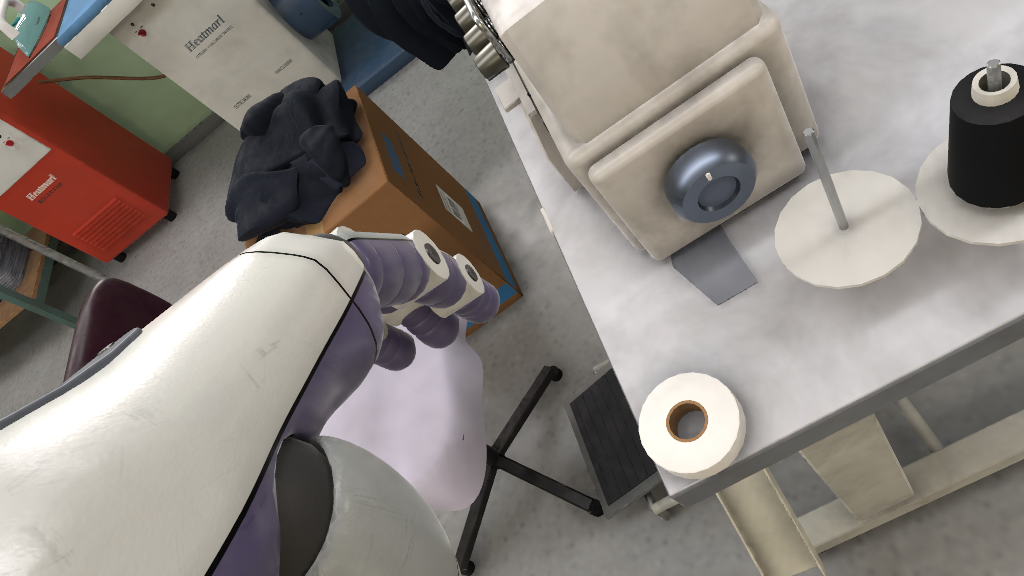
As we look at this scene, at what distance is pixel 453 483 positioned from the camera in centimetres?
113.3

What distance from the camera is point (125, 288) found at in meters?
1.210

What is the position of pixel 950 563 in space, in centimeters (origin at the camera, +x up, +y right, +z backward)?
(-44.7, 71.1, -113.9)

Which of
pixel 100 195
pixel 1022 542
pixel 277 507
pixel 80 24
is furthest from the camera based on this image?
pixel 100 195

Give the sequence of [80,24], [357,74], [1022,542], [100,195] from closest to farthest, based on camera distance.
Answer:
[1022,542], [80,24], [357,74], [100,195]

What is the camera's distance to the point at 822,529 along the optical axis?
118.8cm

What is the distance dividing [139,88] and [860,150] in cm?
342.6

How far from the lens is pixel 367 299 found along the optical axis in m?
0.131

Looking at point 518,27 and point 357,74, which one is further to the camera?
point 357,74

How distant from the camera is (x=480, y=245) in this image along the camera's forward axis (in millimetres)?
1838

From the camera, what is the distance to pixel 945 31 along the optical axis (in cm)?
70.9

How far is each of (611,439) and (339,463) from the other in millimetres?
1415

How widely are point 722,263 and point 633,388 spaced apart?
0.158 metres

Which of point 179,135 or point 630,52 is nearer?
point 630,52

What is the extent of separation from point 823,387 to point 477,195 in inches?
65.77

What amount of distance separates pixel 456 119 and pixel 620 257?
5.781 feet

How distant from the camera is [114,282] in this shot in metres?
1.200

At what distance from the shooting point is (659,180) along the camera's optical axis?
26.19 inches

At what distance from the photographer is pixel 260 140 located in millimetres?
1632

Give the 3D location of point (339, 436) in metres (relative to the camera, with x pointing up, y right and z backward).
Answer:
(-0.264, -0.307, -1.249)

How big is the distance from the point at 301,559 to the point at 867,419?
89.0cm

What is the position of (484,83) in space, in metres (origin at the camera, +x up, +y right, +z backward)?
(0.714, -0.096, -2.452)
